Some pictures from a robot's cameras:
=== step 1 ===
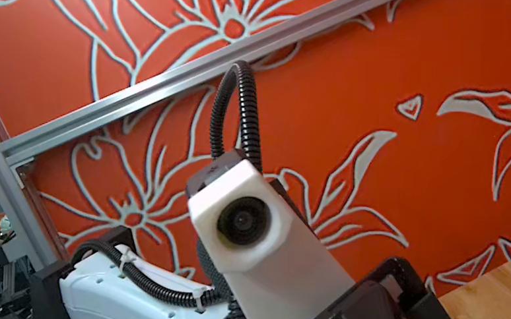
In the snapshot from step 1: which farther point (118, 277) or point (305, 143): point (305, 143)
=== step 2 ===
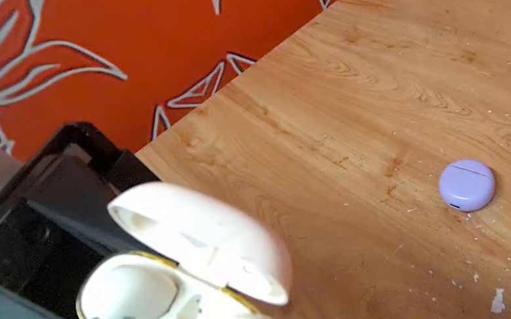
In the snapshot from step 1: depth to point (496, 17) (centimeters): 63.3
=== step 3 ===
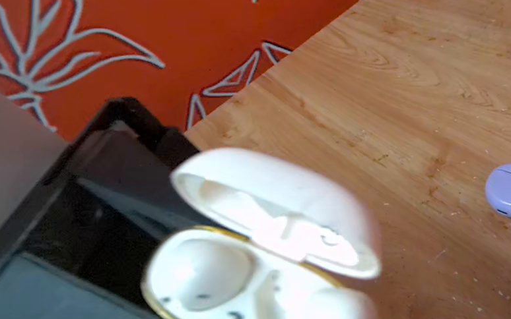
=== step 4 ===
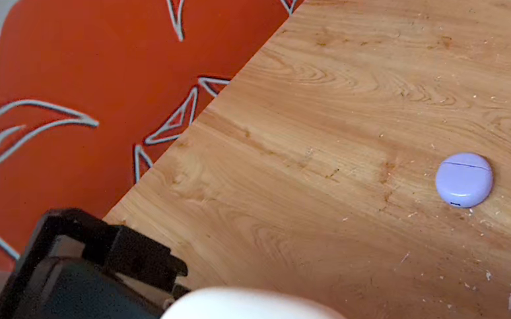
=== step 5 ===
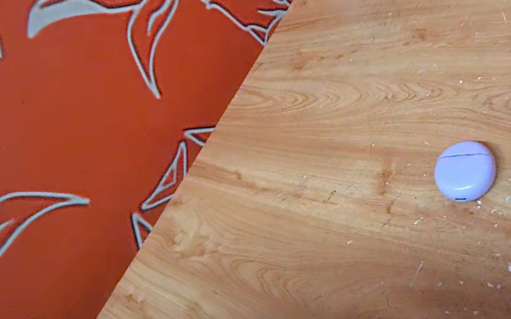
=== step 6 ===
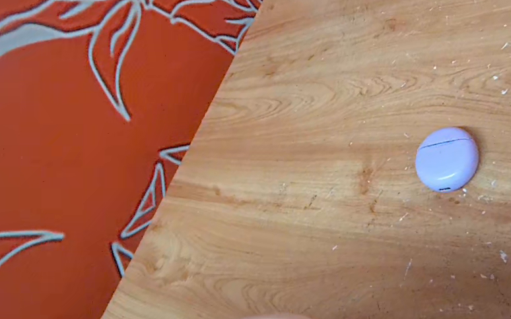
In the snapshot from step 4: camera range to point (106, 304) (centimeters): 14.6
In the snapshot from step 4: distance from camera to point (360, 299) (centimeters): 36.6
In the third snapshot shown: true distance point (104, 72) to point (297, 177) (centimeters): 57.3
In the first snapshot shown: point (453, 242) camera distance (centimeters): 67.4
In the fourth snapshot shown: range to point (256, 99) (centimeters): 62.4
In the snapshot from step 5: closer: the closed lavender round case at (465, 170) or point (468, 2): closed lavender round case at (465, 170)
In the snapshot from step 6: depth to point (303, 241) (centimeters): 40.7
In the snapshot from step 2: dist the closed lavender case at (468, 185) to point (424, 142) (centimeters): 8.9
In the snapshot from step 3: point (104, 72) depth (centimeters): 62.9
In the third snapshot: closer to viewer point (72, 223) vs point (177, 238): point (177, 238)
